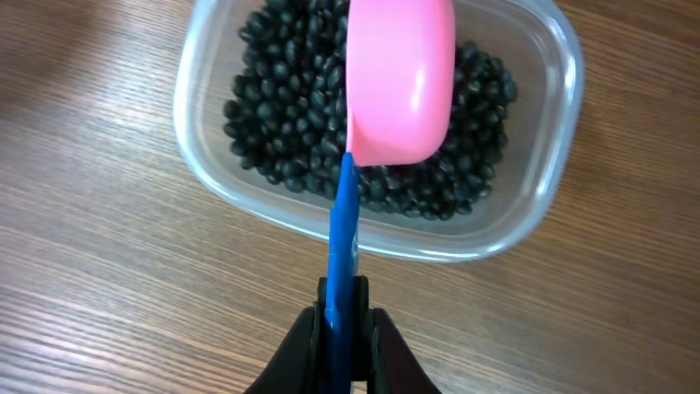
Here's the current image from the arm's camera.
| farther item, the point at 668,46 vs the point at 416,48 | the point at 668,46 |
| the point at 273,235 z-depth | 21.9 centimeters |
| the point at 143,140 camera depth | 21.9 centimeters |
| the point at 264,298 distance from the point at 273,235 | 4.0 centimeters |
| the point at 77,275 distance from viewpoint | 22.3 centimeters |
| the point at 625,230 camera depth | 21.4 centimeters |
